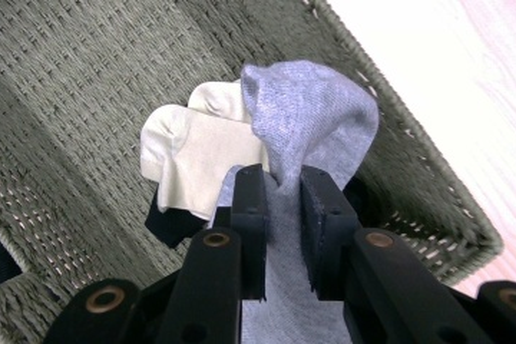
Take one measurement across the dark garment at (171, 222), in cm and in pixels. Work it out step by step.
True size ~ 2.8 cm
Edge pixels: (162, 239), (179, 209)
Size in the image = sqrt((179 - 162)**2 + (239 - 209)**2) = 34 px
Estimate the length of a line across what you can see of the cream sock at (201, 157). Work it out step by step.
True size ~ 7.7 cm
Edge pixels: (188, 209), (213, 116)
Size in the image = sqrt((213 - 188)**2 + (209 - 116)**2) = 96 px
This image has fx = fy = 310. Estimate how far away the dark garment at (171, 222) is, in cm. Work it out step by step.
Distance from the camera = focal length * true size / size in the image = 310 * 2.8 / 34 = 25.5 cm
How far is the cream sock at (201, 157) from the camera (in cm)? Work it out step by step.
Distance from the camera = focal length * true size / size in the image = 310 * 7.7 / 96 = 24.9 cm
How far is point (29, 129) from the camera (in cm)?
28.2
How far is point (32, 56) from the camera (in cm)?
27.7
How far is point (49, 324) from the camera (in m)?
0.209
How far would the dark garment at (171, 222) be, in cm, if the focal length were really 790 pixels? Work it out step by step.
Distance from the camera = focal length * true size / size in the image = 790 * 2.8 / 34 = 65.1 cm
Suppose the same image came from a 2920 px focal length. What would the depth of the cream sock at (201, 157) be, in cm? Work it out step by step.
Distance from the camera = focal length * true size / size in the image = 2920 * 7.7 / 96 = 234.2 cm
